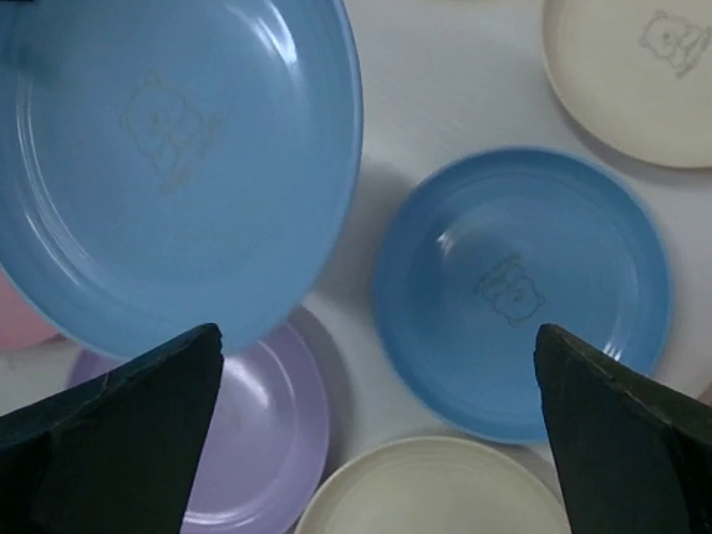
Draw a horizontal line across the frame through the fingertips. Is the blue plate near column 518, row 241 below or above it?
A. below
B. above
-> B
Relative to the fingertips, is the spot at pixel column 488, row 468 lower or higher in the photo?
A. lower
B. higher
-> A
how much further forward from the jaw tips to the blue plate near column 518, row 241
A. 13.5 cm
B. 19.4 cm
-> B
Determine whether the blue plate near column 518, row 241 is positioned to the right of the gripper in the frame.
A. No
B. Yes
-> B
